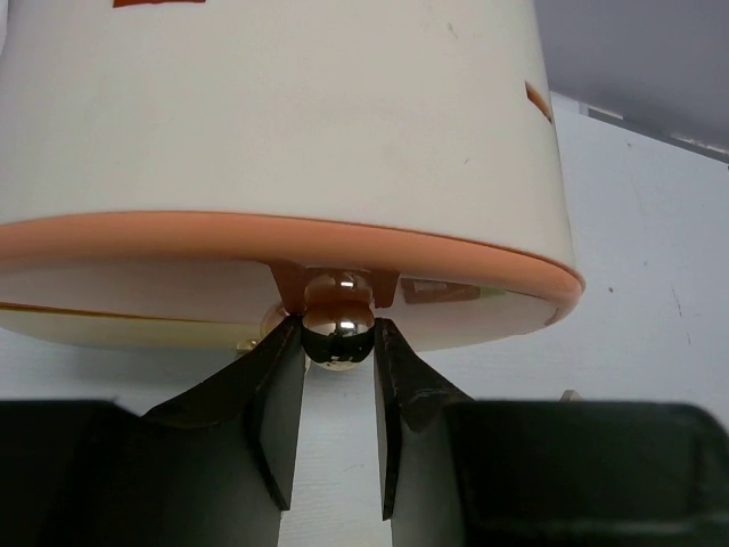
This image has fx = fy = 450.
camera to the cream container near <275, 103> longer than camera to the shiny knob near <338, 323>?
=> no
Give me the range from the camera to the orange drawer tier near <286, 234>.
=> About 9.3 centimeters from the camera.
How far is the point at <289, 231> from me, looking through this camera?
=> Close to 9.3 centimeters.
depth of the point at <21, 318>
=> Approximately 17.0 centimeters.
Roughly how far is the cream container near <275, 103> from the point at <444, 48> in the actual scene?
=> It's about 5.0 centimeters.
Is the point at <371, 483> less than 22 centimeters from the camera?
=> no
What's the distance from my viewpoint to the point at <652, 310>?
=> Close to 50.5 centimeters.
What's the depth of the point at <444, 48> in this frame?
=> 11.7 centimeters or so.
